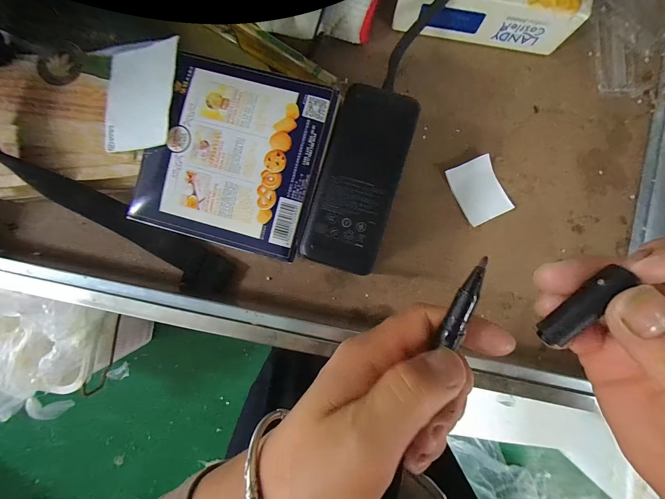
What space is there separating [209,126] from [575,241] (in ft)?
0.996

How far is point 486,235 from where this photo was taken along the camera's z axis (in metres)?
0.242

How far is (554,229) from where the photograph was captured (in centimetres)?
24.2

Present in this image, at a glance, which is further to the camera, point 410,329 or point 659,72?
point 659,72

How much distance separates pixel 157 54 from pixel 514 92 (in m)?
0.286

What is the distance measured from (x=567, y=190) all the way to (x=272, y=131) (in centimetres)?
24.7

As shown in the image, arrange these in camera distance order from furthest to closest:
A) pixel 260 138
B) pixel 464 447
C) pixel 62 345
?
1. pixel 464 447
2. pixel 62 345
3. pixel 260 138

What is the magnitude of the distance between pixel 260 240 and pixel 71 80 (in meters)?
0.197

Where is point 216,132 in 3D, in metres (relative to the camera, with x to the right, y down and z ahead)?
(-0.080, -0.081, 0.196)

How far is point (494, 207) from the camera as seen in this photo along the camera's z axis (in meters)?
0.241

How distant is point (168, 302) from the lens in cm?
20.1

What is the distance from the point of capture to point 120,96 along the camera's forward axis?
21.8cm

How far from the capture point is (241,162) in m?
0.195

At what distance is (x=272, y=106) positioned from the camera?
7.64 inches

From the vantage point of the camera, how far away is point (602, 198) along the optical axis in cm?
24.0

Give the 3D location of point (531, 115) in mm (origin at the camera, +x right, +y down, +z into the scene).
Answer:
(171, -116, 244)

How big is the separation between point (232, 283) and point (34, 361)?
3.157 feet

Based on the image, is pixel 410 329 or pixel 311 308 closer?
pixel 410 329

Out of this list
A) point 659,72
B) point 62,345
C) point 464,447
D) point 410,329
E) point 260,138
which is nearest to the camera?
point 410,329

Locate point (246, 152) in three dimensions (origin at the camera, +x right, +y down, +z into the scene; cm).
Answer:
(-5.9, -6.6, 19.4)

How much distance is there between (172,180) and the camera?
0.198 m

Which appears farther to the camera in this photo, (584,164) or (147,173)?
(584,164)

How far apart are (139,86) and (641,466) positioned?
372 mm
